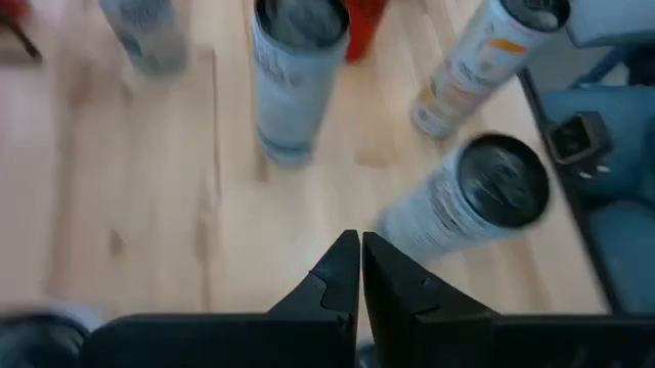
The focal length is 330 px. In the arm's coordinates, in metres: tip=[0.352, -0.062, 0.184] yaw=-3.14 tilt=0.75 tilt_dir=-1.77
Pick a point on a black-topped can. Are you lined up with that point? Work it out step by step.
Black-topped can: at (478, 199)
Where the gripper would land if lowered straight down: (303, 291)
Offset right in the image ≈ 0.072 m
Offset up in the image ≈ 0.033 m
Image right, in the arm's axes = (cos(yaw), sin(yaw)) = (cos(-3.14), sin(-3.14)) = (-1.000, -0.002)
Image up, in the arm's axes = (-sin(yaw), cos(yaw)) = (0.002, -1.000)
Move = offset right × image right + offset up × image up = 0.072 × (-1.000, -0.002) + 0.033 × (0.002, -1.000) = (-0.072, -0.033) m
New position = tip + move = (0.352, -0.062) + (-0.072, -0.033) = (0.280, -0.095) m
Distance to move = √((-0.072)² + (-0.033)²) = 0.079 m
Lined up (within 0.02 m)? 0.079 ≥ 0.02, so no
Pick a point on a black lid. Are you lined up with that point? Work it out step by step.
Black lid: at (501, 173)
Where the gripper would land if lowered straight down: (303, 291)
Offset right in the image ≈ 0.088 m
Offset up in the image ≈ 0.049 m
Image right, in the arm's axes = (cos(yaw), sin(yaw)) = (cos(-3.14), sin(-3.14)) = (-1.000, -0.002)
Image up, in the arm's axes = (-sin(yaw), cos(yaw)) = (0.002, -1.000)
Move = offset right × image right + offset up × image up = 0.088 × (-1.000, -0.002) + 0.049 × (0.002, -1.000) = (-0.088, -0.049) m
New position = tip + move = (0.352, -0.062) + (-0.088, -0.049) = (0.264, -0.111) m
Distance to move = √((-0.088)² + (-0.049)²) = 0.101 m
Lined up (within 0.02 m)? 0.101 ≥ 0.02, so no
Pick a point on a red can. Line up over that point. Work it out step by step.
Red can: at (362, 18)
Where the gripper would land if lowered straight down: (303, 291)
Offset right in the image ≈ 0.043 m
Offset up in the image ≈ 0.247 m
Image right, in the arm's axes = (cos(yaw), sin(yaw)) = (cos(-3.14), sin(-3.14)) = (-1.000, -0.002)
Image up, in the arm's axes = (-sin(yaw), cos(yaw)) = (0.002, -1.000)
Move = offset right × image right + offset up × image up = 0.043 × (-1.000, -0.002) + 0.247 × (0.002, -1.000) = (-0.043, -0.247) m
New position = tip + move = (0.352, -0.062) + (-0.043, -0.247) = (0.309, -0.309) m
Distance to move = √((-0.043)² + (-0.247)²) = 0.251 m
Lined up before moving (within 0.02 m)? 0.251 ≥ 0.02, so no
